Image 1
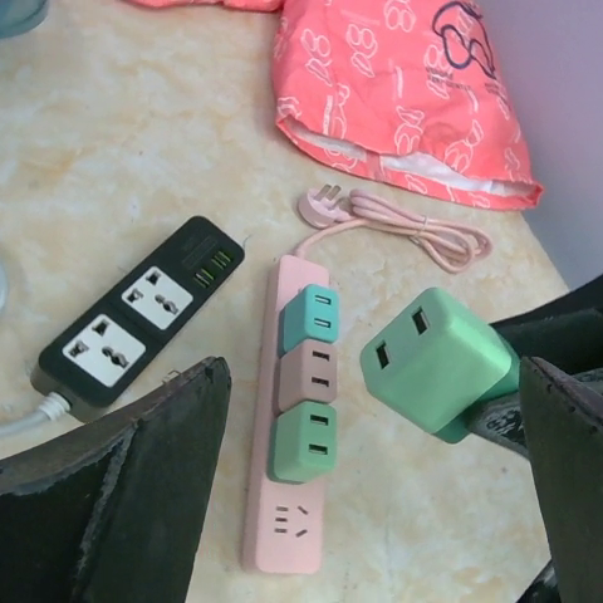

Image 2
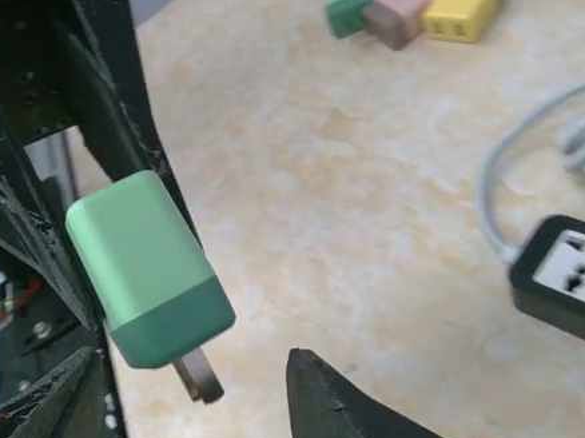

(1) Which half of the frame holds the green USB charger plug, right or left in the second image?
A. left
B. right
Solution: A.
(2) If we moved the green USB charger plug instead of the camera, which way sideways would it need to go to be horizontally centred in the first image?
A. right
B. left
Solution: B.
